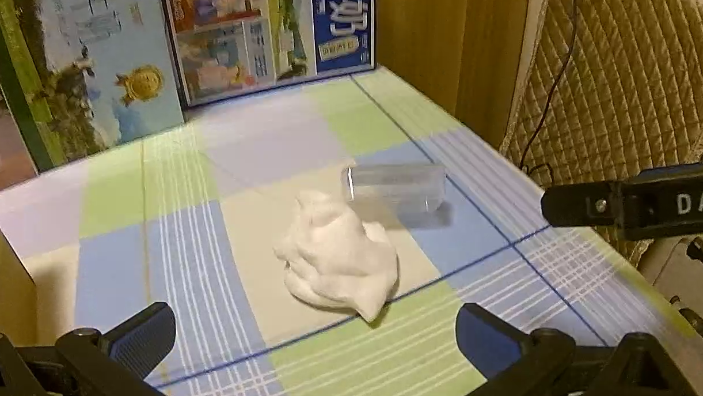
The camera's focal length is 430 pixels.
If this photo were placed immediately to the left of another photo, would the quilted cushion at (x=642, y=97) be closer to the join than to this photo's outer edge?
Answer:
yes
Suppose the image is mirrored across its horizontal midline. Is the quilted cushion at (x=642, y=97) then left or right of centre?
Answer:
right
